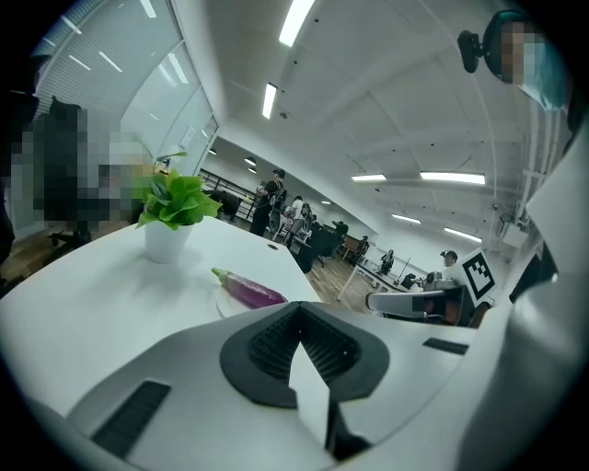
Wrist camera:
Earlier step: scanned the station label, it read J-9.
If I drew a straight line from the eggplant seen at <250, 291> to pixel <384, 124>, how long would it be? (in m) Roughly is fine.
~3.9 m
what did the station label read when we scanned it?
J-9
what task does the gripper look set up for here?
probably picking up the eggplant
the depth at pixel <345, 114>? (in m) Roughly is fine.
~2.6 m
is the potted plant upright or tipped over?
upright
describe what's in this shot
A wrist or hand-held gripper camera looks over a white table with a potted green plant and a purple eggplant, with people and desks in a large office-like room behind.
